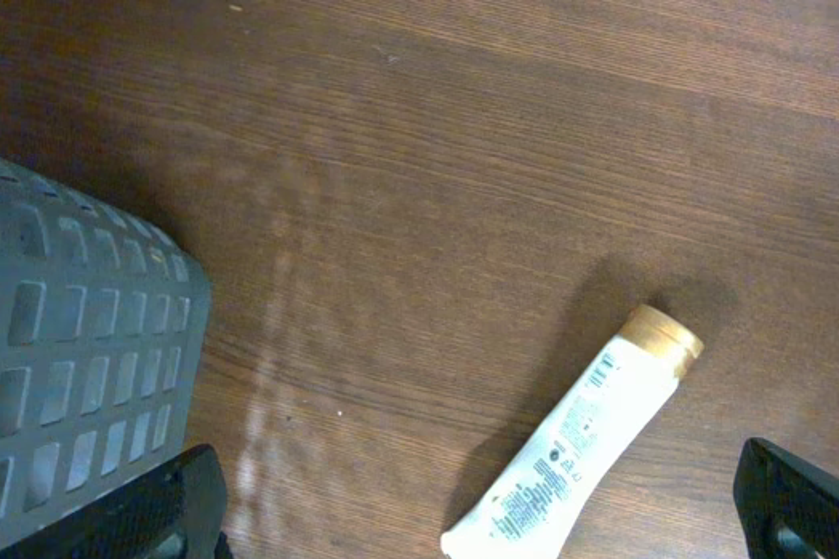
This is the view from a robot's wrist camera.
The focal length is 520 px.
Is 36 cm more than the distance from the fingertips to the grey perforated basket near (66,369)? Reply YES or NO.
YES.
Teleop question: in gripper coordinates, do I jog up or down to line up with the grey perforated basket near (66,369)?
Down.
